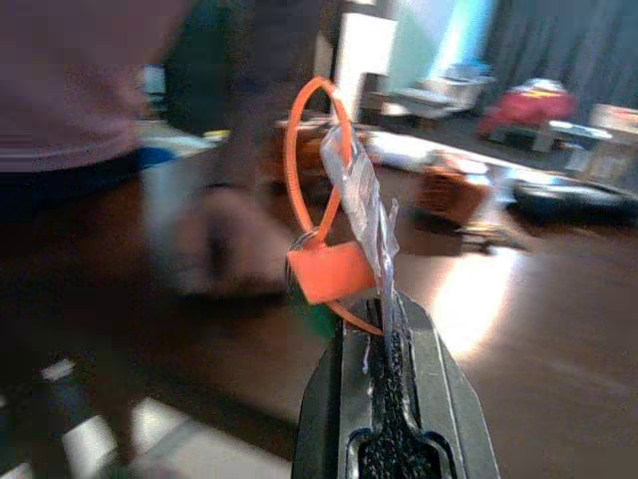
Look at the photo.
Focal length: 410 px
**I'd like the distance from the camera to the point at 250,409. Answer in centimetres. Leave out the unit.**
24.2

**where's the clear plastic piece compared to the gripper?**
held at the tip of the gripper

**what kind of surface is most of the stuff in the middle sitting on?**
a dark, shiny tabletop

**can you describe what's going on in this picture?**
a dark gripper is holding a crinkly clear plastic piece, with an orange loop and tag right by it. behind it there's a shiny dark table with blurry odds and ends on it, and a person is standing at the left. the background looks like a room with more furniture and a dark curtain.

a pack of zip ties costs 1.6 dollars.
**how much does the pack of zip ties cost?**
the pack of zip ties costs 1.6 dollars.

